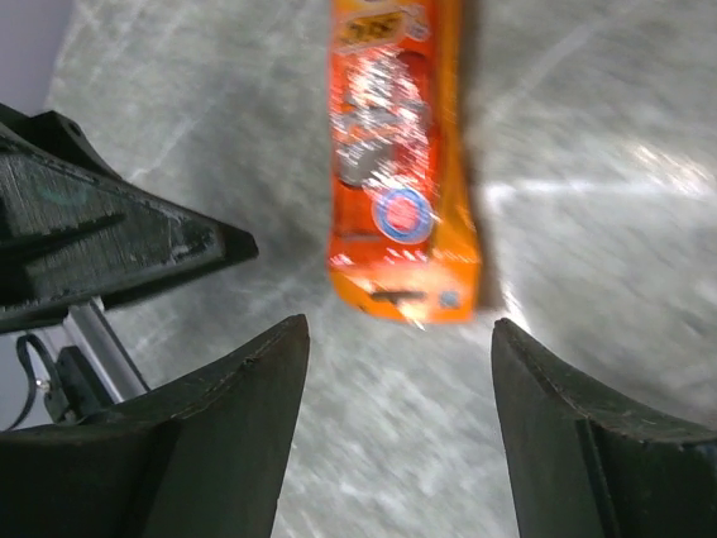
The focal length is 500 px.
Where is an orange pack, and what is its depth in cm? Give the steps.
Location: (402, 242)
Endpoints: (333, 147), (459, 140)
Span in pixels = sqrt((459 - 333)^2 + (147 - 140)^2) = 126 px
True span ≈ 5.4 cm
Depth = focal length * true span / span in pixels = 500 * 5.4 / 126 = 21.4 cm
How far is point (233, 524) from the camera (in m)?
0.090
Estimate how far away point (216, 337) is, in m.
0.317
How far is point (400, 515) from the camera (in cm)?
24.7
